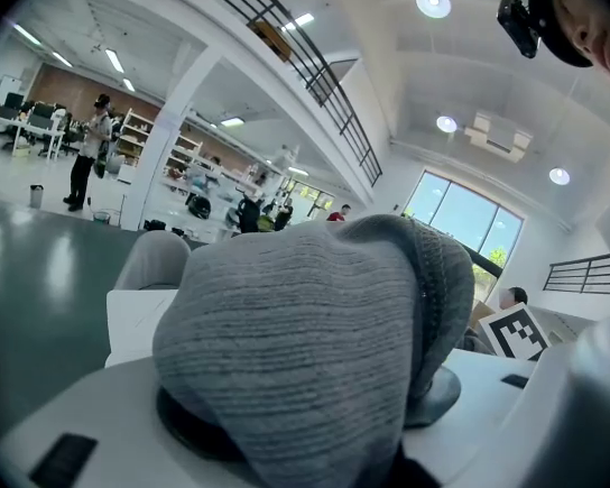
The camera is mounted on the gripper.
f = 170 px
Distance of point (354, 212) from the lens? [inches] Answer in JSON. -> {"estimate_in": 207.6}
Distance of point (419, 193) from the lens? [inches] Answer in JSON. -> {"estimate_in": 177.3}
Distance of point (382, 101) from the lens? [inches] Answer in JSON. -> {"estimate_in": 140.2}
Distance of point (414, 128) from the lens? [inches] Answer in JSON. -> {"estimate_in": 165.3}
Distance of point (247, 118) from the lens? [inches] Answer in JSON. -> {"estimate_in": 130.8}
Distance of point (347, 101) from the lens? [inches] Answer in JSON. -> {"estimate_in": 115.4}
